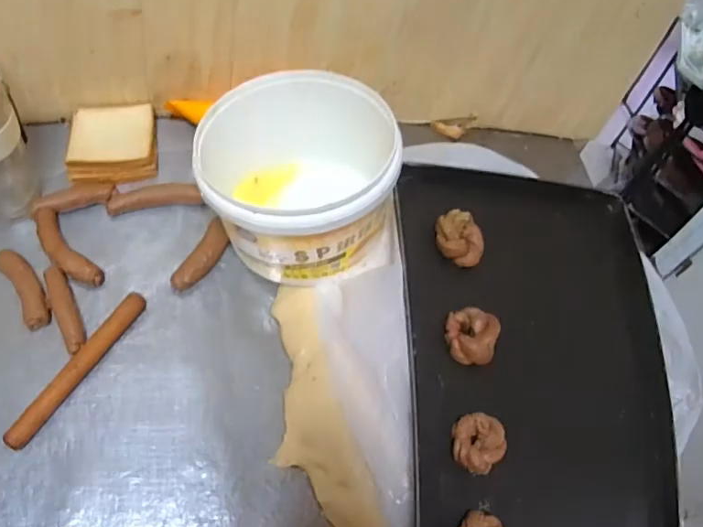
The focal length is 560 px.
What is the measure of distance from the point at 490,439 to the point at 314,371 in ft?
0.72

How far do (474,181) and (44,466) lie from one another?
0.68 m

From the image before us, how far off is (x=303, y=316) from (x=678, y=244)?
1829 millimetres

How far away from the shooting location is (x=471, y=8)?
741mm

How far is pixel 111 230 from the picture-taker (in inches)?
27.93

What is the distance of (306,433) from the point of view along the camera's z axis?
0.62 m

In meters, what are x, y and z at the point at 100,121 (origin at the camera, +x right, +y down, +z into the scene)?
(-0.364, -0.217, 0.757)

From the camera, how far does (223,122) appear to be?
773 millimetres

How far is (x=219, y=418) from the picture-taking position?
0.62 metres

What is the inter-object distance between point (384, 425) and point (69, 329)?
0.39 metres

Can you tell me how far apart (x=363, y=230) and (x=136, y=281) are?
0.955 ft

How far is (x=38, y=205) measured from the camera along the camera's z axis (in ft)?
2.19

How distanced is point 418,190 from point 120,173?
0.41 m

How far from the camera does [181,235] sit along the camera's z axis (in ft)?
2.36

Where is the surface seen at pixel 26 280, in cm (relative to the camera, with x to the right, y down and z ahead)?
(-40.5, 2.1, 62.4)

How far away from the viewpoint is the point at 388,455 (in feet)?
1.94

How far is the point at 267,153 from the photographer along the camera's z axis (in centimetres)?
77.9

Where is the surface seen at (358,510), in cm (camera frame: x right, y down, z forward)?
(1.9, 27.1, 58.4)
